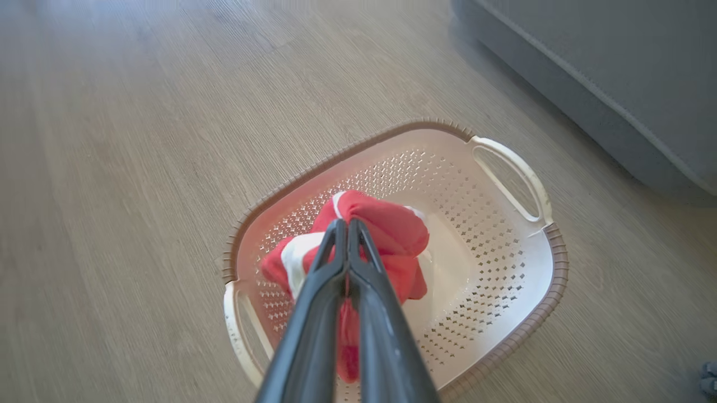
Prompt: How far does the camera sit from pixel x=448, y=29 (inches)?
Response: 22.2 inches

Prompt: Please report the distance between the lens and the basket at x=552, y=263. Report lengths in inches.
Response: 9.8 inches

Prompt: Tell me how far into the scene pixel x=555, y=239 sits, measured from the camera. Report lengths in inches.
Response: 9.9 inches

